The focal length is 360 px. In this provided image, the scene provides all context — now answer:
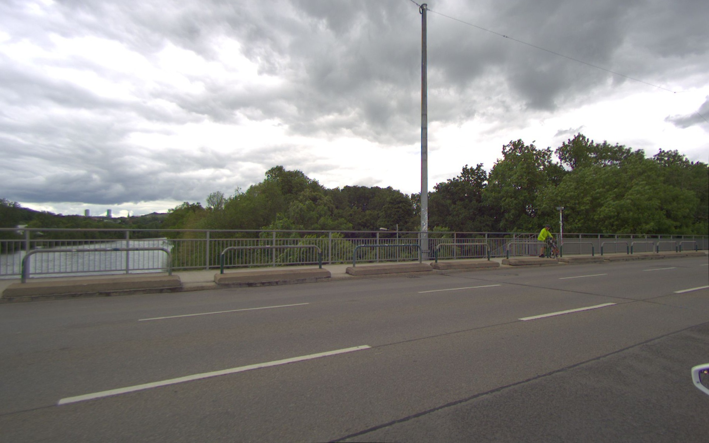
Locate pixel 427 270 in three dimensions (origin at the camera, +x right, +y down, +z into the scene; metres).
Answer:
(2.50, 1.59, 12.97)

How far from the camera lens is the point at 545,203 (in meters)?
36.7

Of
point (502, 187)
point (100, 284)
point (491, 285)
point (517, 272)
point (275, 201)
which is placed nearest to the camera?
point (100, 284)

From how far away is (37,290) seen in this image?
755cm

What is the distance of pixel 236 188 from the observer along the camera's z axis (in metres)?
53.3

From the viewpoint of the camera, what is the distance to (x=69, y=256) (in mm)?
10315

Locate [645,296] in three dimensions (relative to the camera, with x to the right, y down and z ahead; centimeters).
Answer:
(627, 152, 790)

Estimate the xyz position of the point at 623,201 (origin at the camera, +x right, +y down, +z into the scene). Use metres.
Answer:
(22.86, -1.90, 31.14)

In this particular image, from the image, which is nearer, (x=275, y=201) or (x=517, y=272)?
(x=517, y=272)

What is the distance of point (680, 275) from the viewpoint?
38.5 ft

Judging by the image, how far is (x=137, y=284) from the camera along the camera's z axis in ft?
28.2

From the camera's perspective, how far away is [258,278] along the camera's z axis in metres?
10.0

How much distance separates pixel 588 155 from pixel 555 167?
4149mm

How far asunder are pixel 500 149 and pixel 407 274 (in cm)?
4383

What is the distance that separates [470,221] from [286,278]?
39.5 meters

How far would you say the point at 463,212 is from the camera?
153ft

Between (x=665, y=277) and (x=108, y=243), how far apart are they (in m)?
16.9

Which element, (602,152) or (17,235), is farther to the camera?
(602,152)

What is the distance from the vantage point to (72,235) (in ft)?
33.9

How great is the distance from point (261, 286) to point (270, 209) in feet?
188

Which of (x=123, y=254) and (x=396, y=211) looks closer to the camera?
(x=123, y=254)

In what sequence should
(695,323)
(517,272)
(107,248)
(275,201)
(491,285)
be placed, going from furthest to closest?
(275,201)
(517,272)
(107,248)
(491,285)
(695,323)

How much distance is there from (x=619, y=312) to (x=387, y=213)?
62.7 m
